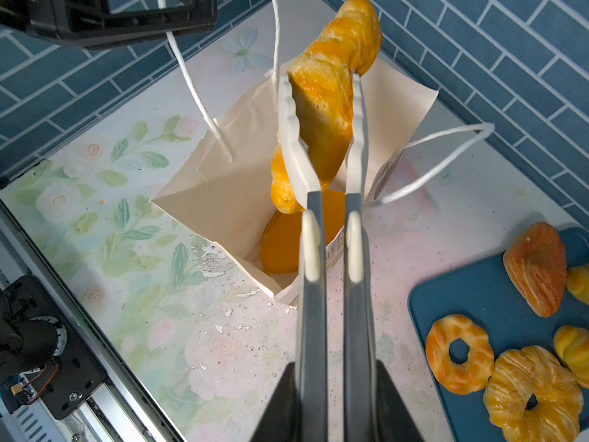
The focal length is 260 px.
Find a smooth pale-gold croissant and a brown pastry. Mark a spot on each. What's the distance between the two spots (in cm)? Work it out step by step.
Smooth pale-gold croissant: pixel (341, 53), depth ≈ 16.3 cm
Brown pastry: pixel (535, 260), depth ≈ 43.1 cm
Offset in the image plane ≈ 36.3 cm
Depth offset = 43.1 - 16.3 = 26.8 cm
Straight-line distance = sqrt(offset in the image plane^2 + depth offset^2) = sqrt(36.3^2 + 26.8^2) = 45.1 cm
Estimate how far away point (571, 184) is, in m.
0.495
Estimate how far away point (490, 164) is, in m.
0.528
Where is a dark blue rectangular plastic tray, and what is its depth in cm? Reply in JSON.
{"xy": [475, 292], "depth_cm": 45.3}
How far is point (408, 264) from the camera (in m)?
0.462
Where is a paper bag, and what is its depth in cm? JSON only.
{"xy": [215, 197], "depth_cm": 24.5}
